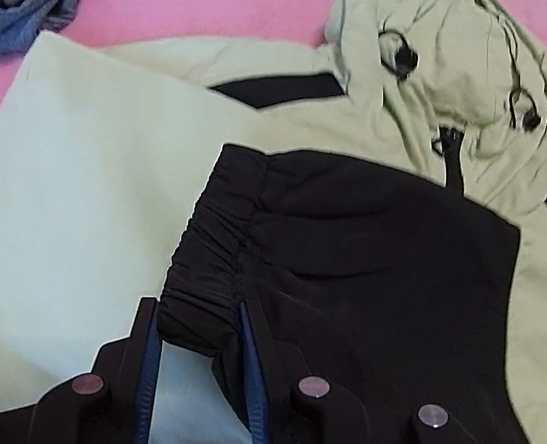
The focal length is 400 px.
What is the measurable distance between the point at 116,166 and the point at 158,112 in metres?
0.04

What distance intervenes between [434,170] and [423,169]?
1.1 cm

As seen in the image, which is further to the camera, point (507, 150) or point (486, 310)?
point (507, 150)

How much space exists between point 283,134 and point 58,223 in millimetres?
130

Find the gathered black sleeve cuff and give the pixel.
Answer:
[215,265]

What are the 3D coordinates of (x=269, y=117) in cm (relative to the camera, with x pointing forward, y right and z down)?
(22.1, -0.1, -5.9)

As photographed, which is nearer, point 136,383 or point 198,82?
point 136,383

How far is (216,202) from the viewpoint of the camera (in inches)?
6.30

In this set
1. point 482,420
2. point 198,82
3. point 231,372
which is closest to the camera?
point 231,372

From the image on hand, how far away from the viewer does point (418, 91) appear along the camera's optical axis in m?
0.26

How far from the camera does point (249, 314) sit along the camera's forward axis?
11.2cm

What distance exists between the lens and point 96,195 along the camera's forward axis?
182 mm

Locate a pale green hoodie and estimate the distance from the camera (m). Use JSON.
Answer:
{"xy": [79, 195], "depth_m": 0.180}

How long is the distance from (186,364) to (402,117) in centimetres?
19.7

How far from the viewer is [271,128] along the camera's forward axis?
0.715 ft

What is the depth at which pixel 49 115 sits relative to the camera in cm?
19.1

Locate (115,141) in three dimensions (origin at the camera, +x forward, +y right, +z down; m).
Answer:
(0.196, -0.083, -0.043)

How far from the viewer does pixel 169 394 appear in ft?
0.50

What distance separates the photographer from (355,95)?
240 mm
